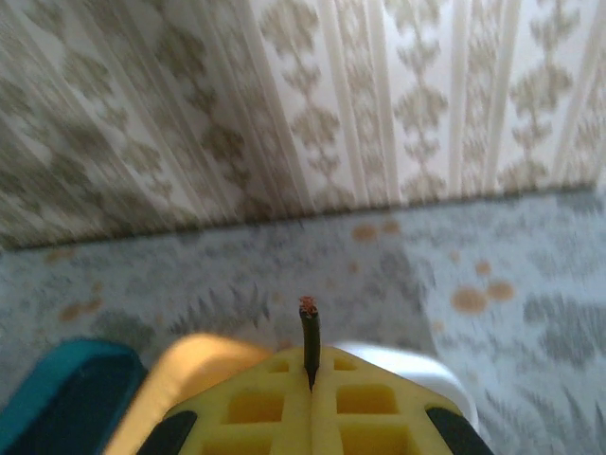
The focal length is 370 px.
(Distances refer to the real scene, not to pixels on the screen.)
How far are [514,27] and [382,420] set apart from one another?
0.474 meters

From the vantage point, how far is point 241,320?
0.515 m

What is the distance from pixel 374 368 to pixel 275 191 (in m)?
0.538

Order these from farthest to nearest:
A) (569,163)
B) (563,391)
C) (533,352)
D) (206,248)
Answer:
(206,248)
(569,163)
(533,352)
(563,391)

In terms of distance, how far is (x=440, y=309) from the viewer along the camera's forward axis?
0.455 meters

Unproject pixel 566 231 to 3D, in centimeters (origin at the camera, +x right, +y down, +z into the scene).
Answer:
(34.5, 0.6, 48.4)

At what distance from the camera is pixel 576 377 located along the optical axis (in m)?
0.369

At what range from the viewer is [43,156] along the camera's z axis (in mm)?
597

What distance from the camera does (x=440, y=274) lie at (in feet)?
1.602

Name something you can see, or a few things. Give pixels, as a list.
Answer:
- black cable (309, 336)

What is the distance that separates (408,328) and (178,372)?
0.284 meters

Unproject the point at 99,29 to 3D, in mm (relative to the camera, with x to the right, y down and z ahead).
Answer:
(-250, -239, 443)

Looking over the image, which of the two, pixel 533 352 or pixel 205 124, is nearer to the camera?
pixel 533 352

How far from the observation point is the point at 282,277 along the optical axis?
21.64 inches

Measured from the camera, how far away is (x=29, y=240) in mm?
761

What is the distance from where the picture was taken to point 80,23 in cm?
44.0

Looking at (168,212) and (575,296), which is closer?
(575,296)
